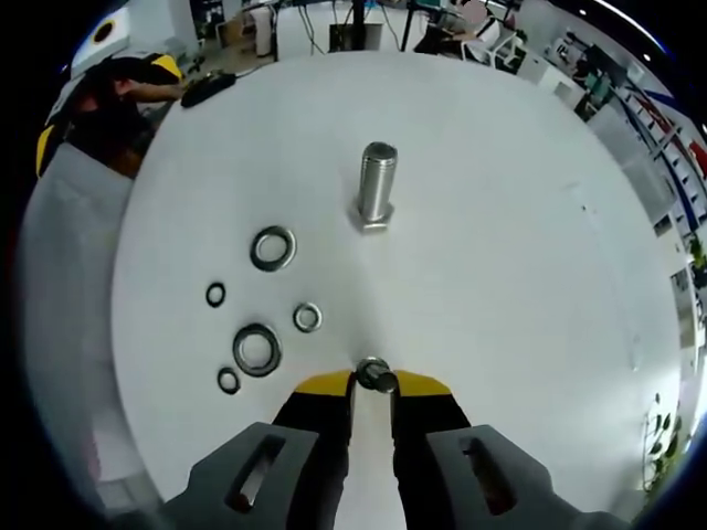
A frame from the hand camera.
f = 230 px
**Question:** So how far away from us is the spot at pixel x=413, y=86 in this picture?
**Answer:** 26.8 centimetres

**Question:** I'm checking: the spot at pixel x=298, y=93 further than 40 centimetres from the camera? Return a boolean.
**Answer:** False

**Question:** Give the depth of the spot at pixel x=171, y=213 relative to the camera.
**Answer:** 16.7 centimetres

